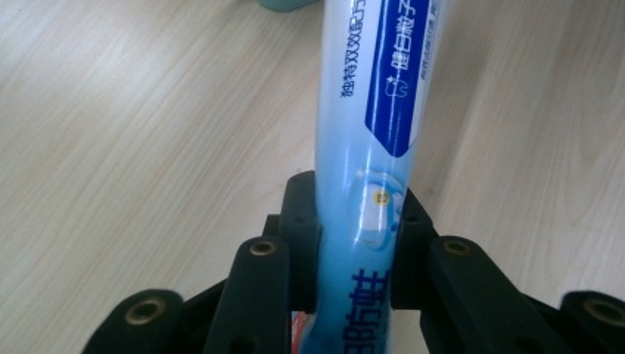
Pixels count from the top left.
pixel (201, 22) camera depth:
0.275 m.
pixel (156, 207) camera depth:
0.222 m.
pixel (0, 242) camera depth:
0.226 m.
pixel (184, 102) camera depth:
0.248 m.
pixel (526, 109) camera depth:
0.214 m.
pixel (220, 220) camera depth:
0.213 m.
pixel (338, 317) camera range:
0.077 m.
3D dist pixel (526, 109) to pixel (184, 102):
0.247 m.
